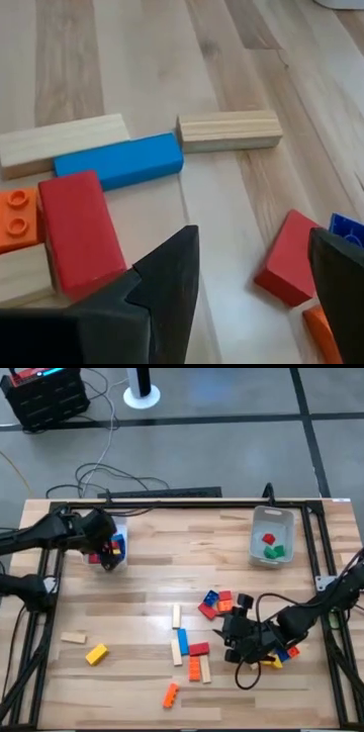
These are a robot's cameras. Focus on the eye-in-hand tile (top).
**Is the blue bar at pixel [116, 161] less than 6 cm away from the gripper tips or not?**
No

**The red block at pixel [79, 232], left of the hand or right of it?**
Left

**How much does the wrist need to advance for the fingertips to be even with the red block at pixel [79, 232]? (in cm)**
About 4.6 cm

